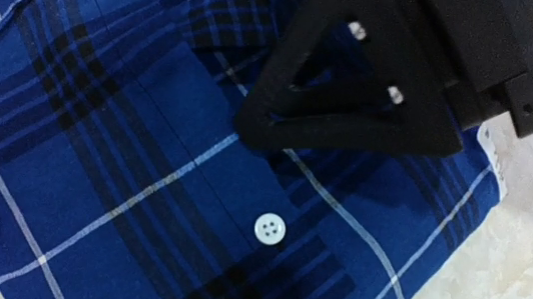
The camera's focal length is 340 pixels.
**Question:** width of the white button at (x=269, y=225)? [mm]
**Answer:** 12 millimeters.

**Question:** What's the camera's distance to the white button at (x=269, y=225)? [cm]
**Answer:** 13.6 centimeters.

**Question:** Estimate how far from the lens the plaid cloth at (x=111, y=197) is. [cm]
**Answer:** 12.9 centimeters.

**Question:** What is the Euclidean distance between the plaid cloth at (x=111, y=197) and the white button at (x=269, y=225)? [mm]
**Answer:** 65 millimeters.

